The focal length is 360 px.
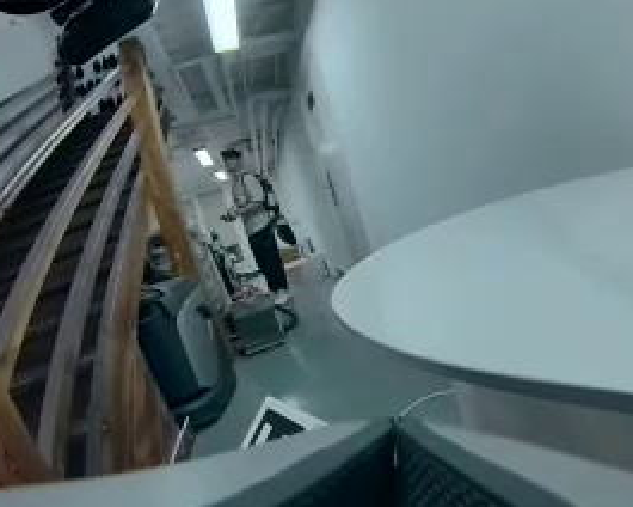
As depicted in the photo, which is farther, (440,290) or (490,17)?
(490,17)

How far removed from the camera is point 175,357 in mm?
1803

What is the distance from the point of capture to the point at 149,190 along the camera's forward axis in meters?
2.46

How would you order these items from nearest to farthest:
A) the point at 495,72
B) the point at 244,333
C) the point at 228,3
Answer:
the point at 495,72, the point at 228,3, the point at 244,333

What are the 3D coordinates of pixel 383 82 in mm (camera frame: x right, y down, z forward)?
(298, -823, 1613)

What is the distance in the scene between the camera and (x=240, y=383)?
2262 millimetres

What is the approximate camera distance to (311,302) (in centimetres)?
368.6

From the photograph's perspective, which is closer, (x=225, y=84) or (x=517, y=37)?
(x=517, y=37)

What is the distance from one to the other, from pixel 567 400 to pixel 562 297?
7.3 cm

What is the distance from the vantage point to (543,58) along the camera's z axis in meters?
0.67

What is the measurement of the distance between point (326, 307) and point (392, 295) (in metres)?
3.13

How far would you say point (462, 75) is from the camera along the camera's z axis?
3.287 ft

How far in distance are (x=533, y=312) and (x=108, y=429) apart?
131.6 cm

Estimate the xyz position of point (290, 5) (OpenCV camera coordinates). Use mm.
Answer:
(-308, -2123, 2805)

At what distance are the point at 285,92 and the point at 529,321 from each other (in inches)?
175.24

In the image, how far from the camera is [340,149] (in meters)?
2.82

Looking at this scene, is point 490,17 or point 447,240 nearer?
point 447,240

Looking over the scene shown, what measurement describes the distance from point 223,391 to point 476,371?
2.10 meters

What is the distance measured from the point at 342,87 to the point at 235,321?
1791 mm

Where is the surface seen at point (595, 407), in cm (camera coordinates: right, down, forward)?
(8.6, 5.1, 8.8)

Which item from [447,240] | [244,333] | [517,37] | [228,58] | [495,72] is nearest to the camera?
[447,240]

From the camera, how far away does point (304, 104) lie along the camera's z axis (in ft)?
11.54

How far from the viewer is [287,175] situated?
4.95 m
